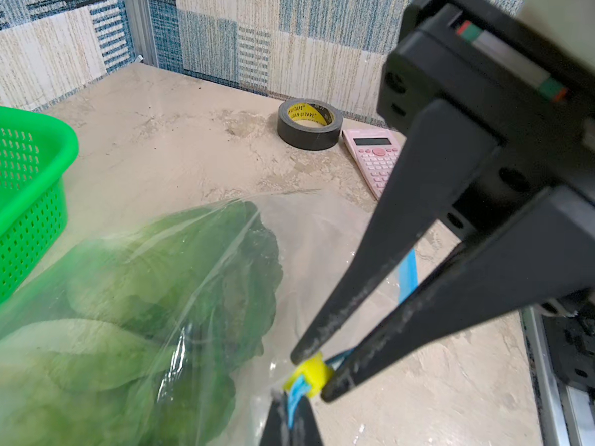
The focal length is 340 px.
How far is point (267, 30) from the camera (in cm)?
61.0
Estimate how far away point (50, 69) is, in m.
0.56
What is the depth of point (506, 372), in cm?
30.9
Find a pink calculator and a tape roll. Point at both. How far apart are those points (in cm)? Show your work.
Pink calculator: pixel (373, 144), depth: about 54.5 cm
Tape roll: pixel (319, 137), depth: about 51.5 cm
Gap across the image: about 8.9 cm
Depth gap = 54.5 - 51.5 = 3.0 cm
Total distance = sqrt(gap across the image^2 + depth gap^2) = sqrt(8.9^2 + 3.0^2) = 9.4 cm
